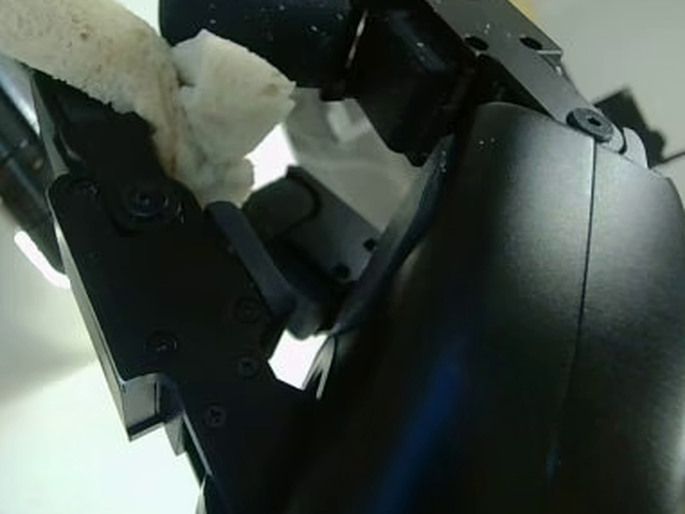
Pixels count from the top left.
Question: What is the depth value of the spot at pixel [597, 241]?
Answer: The estimated depth of the spot at pixel [597, 241] from the camera is 7 cm.

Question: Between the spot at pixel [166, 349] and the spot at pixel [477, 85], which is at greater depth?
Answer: As for the spot at pixel [166, 349] and the spot at pixel [477, 85], the farther away is the spot at pixel [477, 85].

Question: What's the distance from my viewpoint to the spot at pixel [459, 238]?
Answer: The distance from the camera to the spot at pixel [459, 238] is 6 cm.

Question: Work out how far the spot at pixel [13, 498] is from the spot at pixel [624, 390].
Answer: From the spot at pixel [13, 498] to the spot at pixel [624, 390] it is 32 cm.

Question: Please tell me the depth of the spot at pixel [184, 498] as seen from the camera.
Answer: In camera coordinates, the spot at pixel [184, 498] has a depth of 38 cm.

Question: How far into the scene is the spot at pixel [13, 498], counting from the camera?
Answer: Along the camera's viewing axis, the spot at pixel [13, 498] is 28 cm out.

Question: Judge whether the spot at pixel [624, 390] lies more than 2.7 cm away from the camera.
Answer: Yes.

